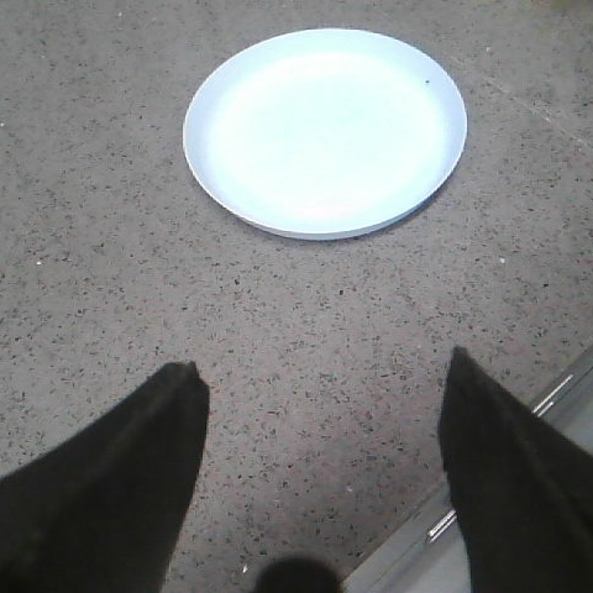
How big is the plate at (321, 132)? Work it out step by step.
Physical size ≈ 18.1 cm
Opposite edges: (183, 134), (465, 134)
Apparent size = 465 - 183 = 282 px
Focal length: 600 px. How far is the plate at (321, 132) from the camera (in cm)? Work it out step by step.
Distance from the camera = focal length · physical size / apparent size = 600 · 18.1 / 282 = 38.5 cm
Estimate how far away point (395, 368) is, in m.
0.320
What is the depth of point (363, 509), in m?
0.283
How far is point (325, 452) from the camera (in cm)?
29.8
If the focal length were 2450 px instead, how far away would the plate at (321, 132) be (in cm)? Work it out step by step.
Distance from the camera = focal length · physical size / apparent size = 2450 · 18.1 / 282 = 157.3 cm
